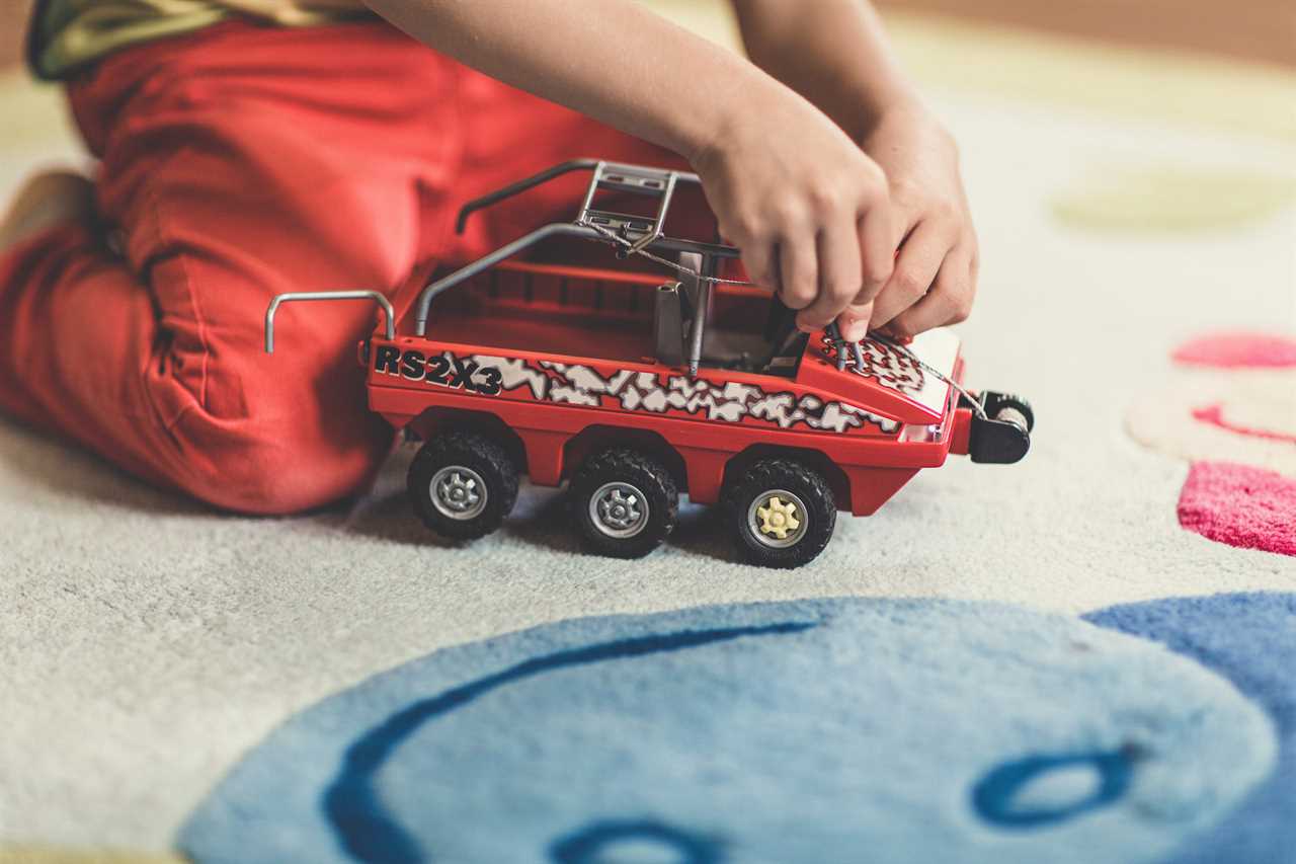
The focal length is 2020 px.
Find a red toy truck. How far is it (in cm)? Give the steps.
Position in the image: (655, 388)
Endpoints: (266, 326), (1028, 445)
Size in the image = sqrt((1028 - 266)^2 + (445 - 326)^2) = 771 px
Real size: about 26.0 cm
Distance = focal length * real size / size in the image = 2020 * 26.0 / 771 = 68.1 cm
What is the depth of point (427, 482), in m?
0.689
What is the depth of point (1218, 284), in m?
0.953
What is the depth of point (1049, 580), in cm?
67.8
